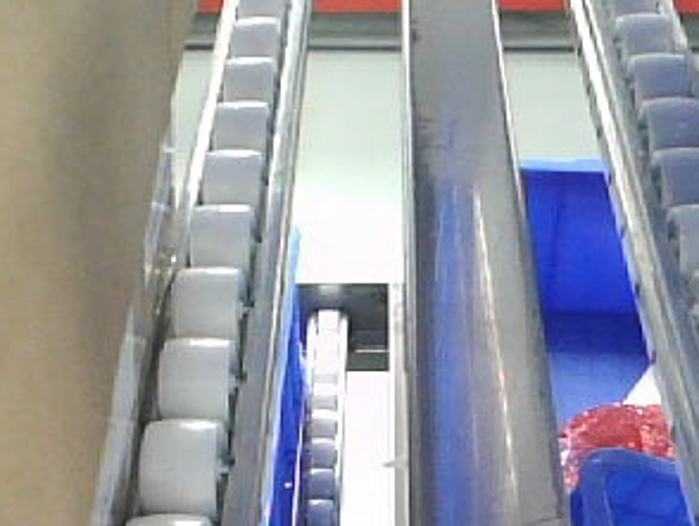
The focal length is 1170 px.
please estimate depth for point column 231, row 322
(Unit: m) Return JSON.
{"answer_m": 0.380}
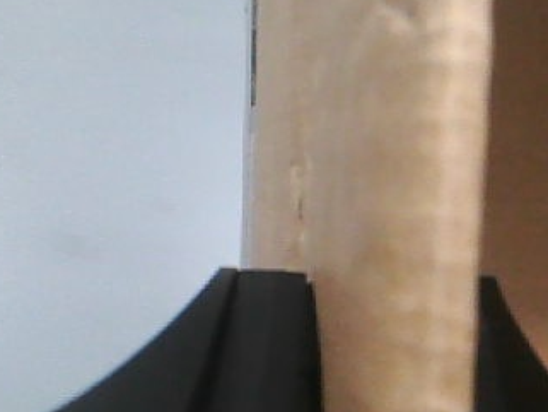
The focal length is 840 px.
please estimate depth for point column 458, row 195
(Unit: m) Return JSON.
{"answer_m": 0.075}
